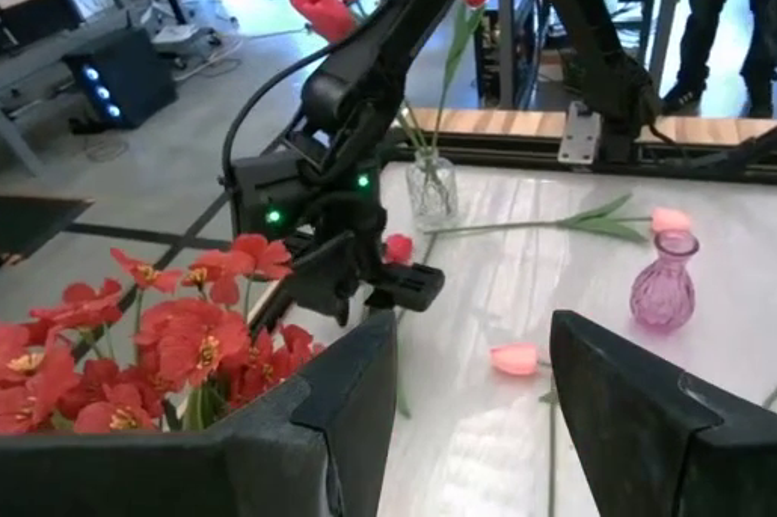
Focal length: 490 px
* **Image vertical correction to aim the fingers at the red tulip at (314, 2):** up
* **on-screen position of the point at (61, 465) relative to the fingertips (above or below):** below
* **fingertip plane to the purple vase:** 32.8cm
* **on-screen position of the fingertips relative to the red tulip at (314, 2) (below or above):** below
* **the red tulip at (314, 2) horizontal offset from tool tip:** left: 11.6cm
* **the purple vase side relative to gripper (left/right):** right
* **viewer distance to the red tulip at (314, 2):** 44.4cm
